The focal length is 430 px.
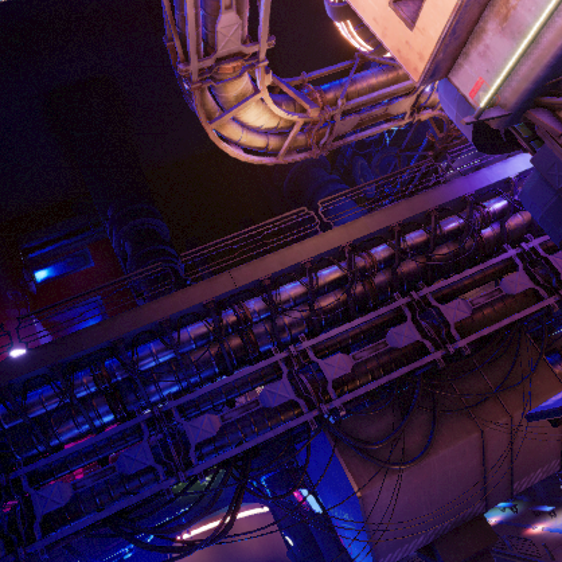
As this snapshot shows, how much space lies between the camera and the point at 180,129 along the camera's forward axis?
74548 mm

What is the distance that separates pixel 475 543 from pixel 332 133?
18723mm

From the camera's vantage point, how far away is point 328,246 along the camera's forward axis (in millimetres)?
14683

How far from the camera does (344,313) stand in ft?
53.9

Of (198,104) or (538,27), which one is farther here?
(198,104)

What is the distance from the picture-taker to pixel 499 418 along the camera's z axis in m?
18.5

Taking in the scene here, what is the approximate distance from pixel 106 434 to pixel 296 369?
671cm

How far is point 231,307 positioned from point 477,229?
9.24m

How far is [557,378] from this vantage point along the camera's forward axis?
19.6 m

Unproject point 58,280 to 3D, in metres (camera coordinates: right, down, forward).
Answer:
(-33.58, -0.05, 61.05)

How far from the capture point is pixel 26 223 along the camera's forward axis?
7103 cm

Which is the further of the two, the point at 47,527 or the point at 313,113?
the point at 313,113

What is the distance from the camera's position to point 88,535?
12.4 metres

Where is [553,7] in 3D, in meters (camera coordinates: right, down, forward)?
(3.33, -3.39, 6.10)

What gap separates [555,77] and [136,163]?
204 feet

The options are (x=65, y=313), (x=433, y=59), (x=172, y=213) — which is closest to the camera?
(x=433, y=59)

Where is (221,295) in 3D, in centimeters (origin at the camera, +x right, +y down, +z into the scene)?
(-196, 48, 1350)

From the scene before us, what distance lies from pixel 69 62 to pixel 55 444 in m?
58.2

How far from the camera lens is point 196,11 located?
11515 mm

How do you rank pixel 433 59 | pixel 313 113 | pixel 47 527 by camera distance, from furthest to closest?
pixel 313 113, pixel 47 527, pixel 433 59

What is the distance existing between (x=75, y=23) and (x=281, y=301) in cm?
5991

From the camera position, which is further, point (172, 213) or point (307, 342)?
point (172, 213)

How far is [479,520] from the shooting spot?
64.9 ft
